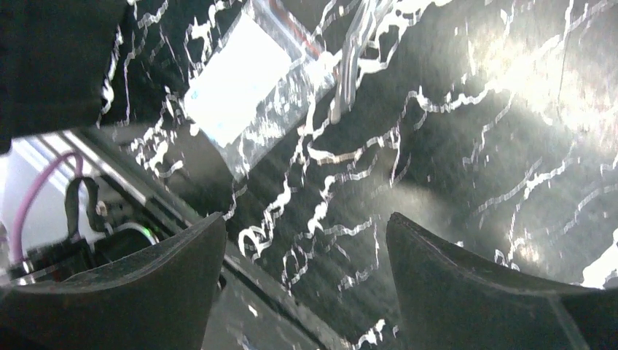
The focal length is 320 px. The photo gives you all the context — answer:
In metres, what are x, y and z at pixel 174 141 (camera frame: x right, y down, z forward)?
(-0.130, -0.035, 0.303)

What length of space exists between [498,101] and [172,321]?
20.2 centimetres

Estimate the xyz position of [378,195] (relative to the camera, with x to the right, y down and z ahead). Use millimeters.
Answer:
(51, 12, 234)

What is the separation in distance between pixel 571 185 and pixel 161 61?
32.5 centimetres

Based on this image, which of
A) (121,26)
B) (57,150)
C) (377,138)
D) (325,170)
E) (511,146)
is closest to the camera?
(511,146)

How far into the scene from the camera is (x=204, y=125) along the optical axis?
270 mm

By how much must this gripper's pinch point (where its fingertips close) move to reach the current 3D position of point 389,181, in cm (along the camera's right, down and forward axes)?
(6.0, -1.7, 7.9)

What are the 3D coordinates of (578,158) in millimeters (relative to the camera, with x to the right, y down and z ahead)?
(155, -11, 180)

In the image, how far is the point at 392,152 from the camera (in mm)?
222

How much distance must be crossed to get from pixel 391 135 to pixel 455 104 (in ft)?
0.146

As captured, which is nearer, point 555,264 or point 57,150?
point 555,264

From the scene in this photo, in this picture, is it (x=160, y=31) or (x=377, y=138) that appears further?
(x=160, y=31)

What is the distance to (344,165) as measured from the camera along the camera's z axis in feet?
0.784

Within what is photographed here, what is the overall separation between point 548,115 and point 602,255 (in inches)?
3.57

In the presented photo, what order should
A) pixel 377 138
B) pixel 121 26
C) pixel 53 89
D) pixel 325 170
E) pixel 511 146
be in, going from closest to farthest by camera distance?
pixel 511 146 → pixel 377 138 → pixel 325 170 → pixel 53 89 → pixel 121 26

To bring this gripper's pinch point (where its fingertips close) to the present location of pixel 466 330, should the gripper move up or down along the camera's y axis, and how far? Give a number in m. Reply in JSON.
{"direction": "down", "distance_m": 0.017}

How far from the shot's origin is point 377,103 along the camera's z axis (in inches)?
8.57

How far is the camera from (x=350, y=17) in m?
0.210

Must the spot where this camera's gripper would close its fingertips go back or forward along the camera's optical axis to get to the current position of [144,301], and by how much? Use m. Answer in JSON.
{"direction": "back", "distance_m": 0.074}

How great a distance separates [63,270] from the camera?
0.246m

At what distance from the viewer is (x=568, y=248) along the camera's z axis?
0.635 feet

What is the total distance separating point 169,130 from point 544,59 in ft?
0.971

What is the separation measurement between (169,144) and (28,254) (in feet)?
0.452

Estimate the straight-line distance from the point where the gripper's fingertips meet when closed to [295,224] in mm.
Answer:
124

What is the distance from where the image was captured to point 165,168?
0.317 metres

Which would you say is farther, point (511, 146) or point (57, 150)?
point (57, 150)

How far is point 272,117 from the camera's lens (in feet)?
0.820
